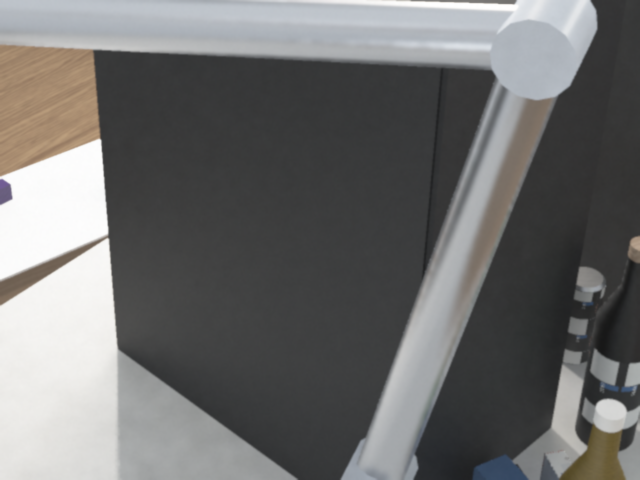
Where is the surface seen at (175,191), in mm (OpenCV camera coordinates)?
(-169, -57, 1593)

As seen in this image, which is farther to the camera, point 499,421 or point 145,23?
point 499,421

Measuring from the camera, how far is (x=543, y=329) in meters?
1.605

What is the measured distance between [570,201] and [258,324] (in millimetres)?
386

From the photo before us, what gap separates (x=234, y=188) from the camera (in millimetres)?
1506

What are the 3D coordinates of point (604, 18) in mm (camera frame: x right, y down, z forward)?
(289, -225, 1381)

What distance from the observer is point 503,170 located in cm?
114.7

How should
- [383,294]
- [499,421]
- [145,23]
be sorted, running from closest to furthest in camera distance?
[145,23], [383,294], [499,421]

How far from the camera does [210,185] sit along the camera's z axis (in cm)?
153.7

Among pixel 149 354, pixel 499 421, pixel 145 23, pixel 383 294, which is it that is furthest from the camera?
pixel 149 354

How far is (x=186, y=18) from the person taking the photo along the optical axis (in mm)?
1183

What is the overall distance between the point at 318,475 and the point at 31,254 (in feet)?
4.150

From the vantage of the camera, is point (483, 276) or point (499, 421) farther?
point (499, 421)

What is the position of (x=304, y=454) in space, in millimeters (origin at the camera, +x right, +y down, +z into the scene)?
(-19, 259, 1638)

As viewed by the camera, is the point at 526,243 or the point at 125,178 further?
the point at 125,178

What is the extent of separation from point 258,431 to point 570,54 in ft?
2.599

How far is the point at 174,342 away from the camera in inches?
68.64

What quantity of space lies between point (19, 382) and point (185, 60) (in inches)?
22.28

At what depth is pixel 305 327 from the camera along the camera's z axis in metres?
1.523

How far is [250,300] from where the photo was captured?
1579mm

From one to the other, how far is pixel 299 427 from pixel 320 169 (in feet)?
1.239

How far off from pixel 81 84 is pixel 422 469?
9.907 feet

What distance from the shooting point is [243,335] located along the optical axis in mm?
1621
